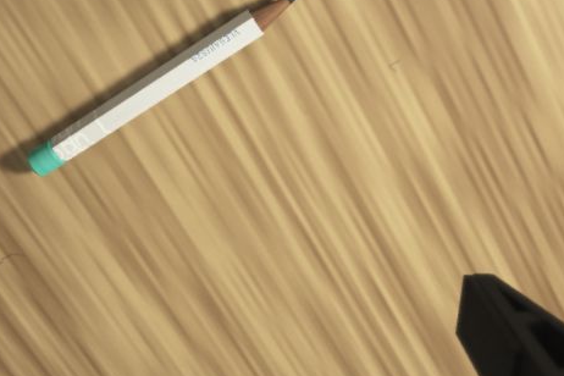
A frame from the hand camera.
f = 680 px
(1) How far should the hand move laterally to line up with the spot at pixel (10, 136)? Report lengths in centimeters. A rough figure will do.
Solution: left by 6 cm
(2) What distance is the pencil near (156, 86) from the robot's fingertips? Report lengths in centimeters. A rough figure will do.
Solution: 10 cm
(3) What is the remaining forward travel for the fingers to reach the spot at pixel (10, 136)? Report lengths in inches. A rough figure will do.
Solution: 4 in
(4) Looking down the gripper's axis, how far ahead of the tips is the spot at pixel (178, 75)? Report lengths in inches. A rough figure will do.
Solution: 4 in
